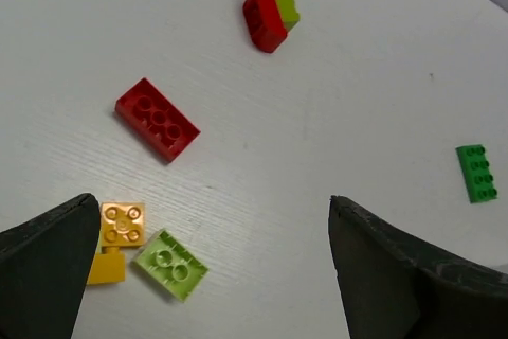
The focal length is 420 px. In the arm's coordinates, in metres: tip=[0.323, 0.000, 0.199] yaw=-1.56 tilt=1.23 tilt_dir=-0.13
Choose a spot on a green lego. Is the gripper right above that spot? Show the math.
Green lego: pixel (165, 260)
Going straight down, the gripper lands at: (132, 249)
Gap right in the picture ≈ 0.026 m
Gap up in the picture ≈ -0.007 m
Picture right, in the arm's axes = (cos(yaw), sin(yaw)) = (cos(-1.56), sin(-1.56)) = (0.011, -1.000)
Picture up, in the arm's axes = (-sin(yaw), cos(yaw)) = (1.000, 0.011)
Move = gap right · picture right + gap up · picture up = 0.026 · (0.011, -1.000) + (-0.007) · (1.000, 0.011) = (-0.007, -0.026) m
Goal = tip + move = (0.323, 0.000) + (-0.007, -0.026) = (0.316, -0.026) m
Length of the move = √((-0.007)² + (-0.026)²) = 0.027 m
Lined up (within 0.02 m)? 0.027 ≥ 0.02, so no
